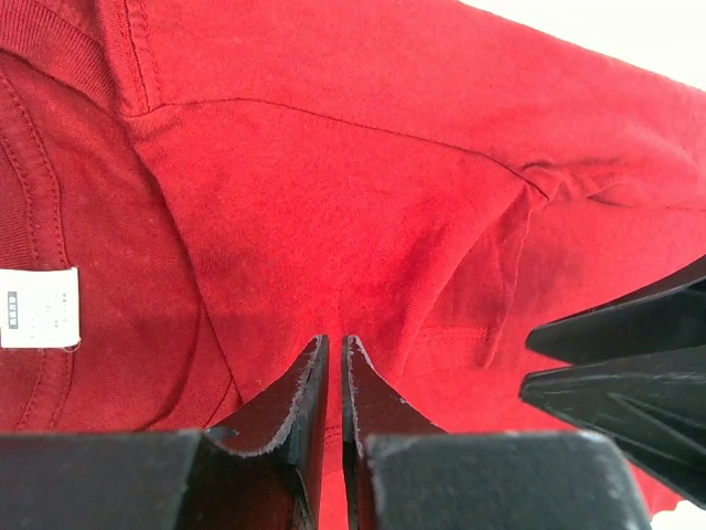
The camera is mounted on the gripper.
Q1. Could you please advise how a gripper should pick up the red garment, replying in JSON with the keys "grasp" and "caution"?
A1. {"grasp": "Gently pinch a fold of the fabric and lift slowly", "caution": "Avoid pulling hard on the seams or the sewn-in tag"}

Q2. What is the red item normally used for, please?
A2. Wearing as clothing.

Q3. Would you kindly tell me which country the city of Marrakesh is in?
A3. Marrakesh is in Morocco.

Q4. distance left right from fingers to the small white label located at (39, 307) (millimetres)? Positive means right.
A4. -97

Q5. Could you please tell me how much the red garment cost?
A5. I'm sorry, but the photo doesn't show what the garment cost, so I can't tell.

